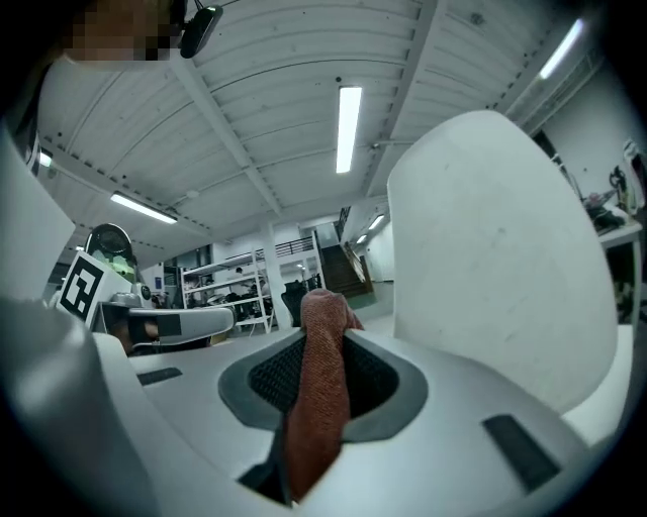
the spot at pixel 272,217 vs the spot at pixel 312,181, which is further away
Looks like the spot at pixel 272,217.
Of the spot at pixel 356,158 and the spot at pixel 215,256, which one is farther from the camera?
The spot at pixel 215,256 sits farther back.
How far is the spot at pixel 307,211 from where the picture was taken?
Estimated at 3.39 m.
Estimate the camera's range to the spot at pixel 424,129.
Looks like 1.77 m.
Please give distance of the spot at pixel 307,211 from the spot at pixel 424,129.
About 2.74 m, straight-line.
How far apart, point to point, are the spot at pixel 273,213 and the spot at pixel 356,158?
That's roughly 2.13 m.
